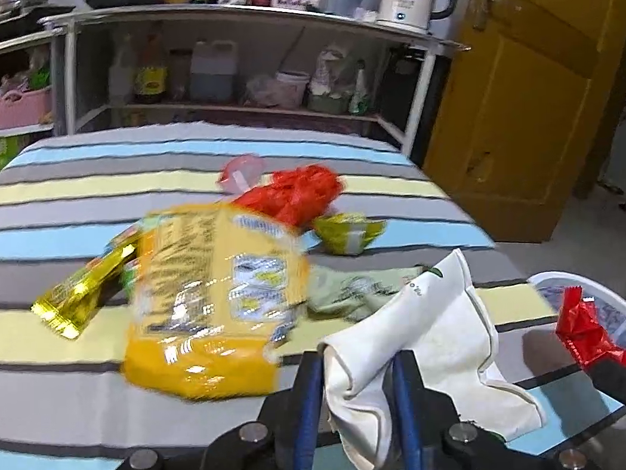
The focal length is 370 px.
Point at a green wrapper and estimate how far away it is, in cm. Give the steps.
Position in the image: (349, 233)
Edges: (315, 234), (381, 234)
Apparent size = 381 - 315 = 66 px
Physical size ≈ 5.1 cm
Depth = focal length * physical size / apparent size = 370 * 5.1 / 66 = 28.6 cm
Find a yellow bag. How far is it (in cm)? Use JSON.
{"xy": [212, 298], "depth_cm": 17.8}
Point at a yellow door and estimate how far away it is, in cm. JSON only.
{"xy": [534, 54], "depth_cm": 101.4}
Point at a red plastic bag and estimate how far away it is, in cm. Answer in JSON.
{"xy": [296, 197], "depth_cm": 28.0}
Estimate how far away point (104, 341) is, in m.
0.173
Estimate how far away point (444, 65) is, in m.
1.055
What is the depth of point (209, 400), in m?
0.166
